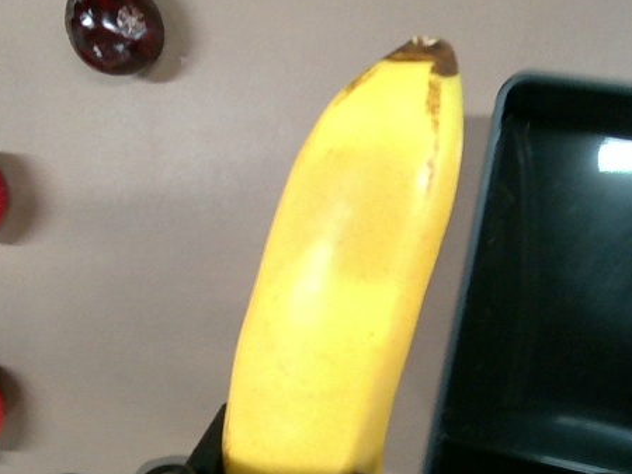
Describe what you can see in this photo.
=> A yellow banana stands out in the middle, close to the camera, over a plain greyish-beige surface. A dark, shiny tray or bin is on the right. On the left are a glossy dark red round object and the edges of two red objects cut off by the frame.
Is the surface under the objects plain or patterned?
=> Plain, with no clear pattern.
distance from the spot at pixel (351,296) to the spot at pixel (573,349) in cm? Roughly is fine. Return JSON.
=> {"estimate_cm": 29}
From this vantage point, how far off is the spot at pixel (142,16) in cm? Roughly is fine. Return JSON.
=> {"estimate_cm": 34}
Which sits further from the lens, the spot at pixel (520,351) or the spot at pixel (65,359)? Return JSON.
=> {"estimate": "spot at pixel (65,359)"}
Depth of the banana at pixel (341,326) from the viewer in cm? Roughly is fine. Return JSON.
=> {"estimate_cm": 11}
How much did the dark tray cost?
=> Can't tell from the photo.
